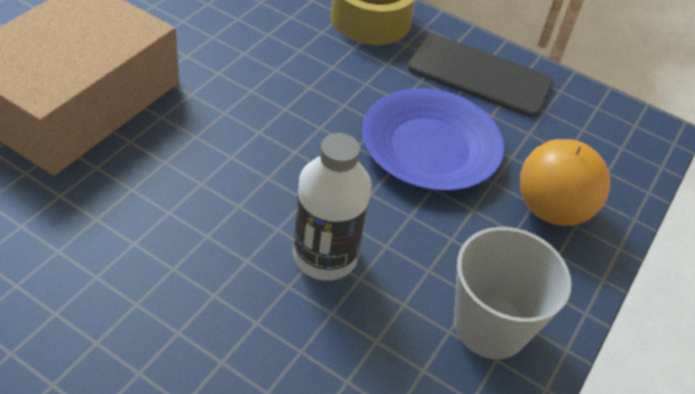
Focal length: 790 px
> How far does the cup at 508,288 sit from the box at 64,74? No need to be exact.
about 45 centimeters
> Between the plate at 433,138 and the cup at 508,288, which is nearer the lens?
the cup
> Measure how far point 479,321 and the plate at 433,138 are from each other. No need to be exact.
about 26 centimeters
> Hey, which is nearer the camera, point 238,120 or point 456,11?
point 238,120
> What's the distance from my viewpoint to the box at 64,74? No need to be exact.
about 73 centimeters
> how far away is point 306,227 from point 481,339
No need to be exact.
about 17 centimeters
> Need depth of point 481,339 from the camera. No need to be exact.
about 64 centimeters
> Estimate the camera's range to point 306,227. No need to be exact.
about 65 centimeters
